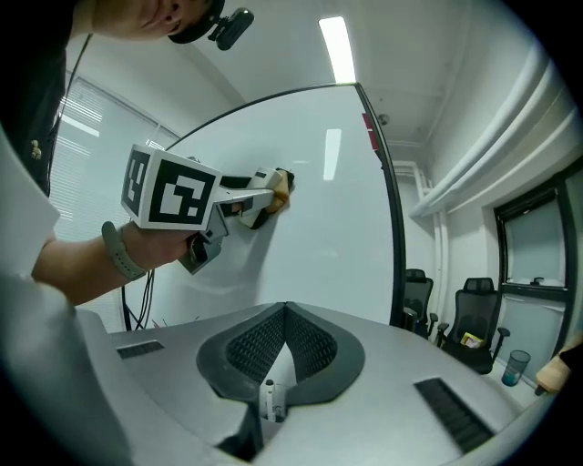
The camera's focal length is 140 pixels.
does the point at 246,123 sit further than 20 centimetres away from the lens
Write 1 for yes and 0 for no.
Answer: 1
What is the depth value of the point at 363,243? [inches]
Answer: 7.7 inches
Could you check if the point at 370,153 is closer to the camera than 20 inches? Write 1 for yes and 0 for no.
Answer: 1
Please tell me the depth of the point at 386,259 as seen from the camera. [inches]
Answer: 7.1 inches
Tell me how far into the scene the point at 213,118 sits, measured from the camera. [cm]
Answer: 38.3 centimetres
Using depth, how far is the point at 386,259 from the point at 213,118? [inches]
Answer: 26.3 inches
